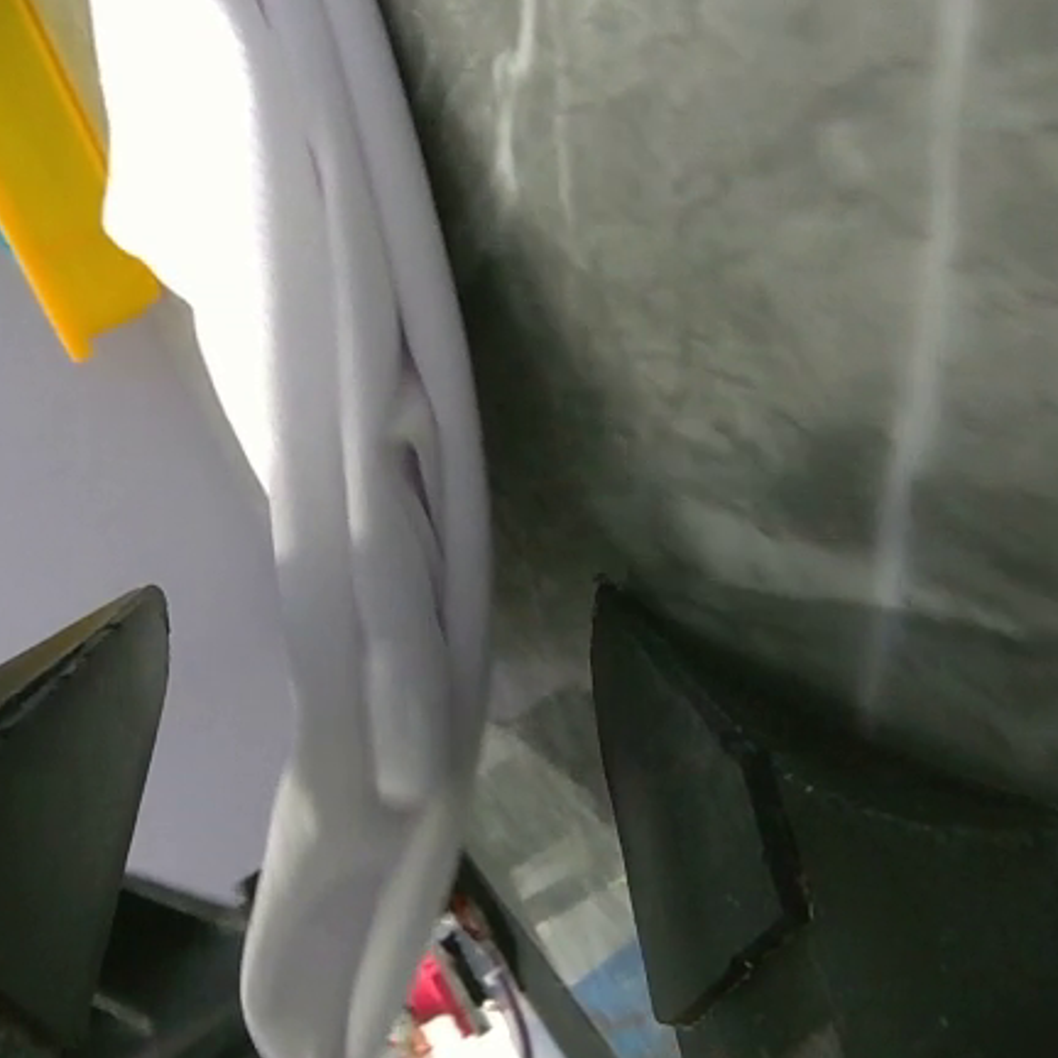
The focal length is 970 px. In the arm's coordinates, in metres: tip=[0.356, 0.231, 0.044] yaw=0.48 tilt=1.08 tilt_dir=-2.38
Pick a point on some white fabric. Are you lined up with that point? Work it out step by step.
White fabric: at (270, 187)
Going straight down, the gripper lands at: (555, 520)
Error right in the image ≈ -0.040 m
Error up in the image ≈ 0.051 m
Image right, in the arm's axes = (cos(yaw), sin(yaw)) = (cos(0.48), sin(0.48)) = (0.887, 0.462)
Image up, in the arm's axes = (-sin(yaw), cos(yaw)) = (-0.462, 0.887)
Move = error right × image right + error up × image up = -0.040 × (0.887, 0.462) + 0.051 × (-0.462, 0.887) = (-0.059, 0.027) m
Target = tip + move = (0.356, 0.231) + (-0.059, 0.027) = (0.297, 0.258) m
Length of the move = √((-0.059)² + 0.027²) = 0.065 m
Lined up (within 0.02 m)? 0.065 ≥ 0.02, so no
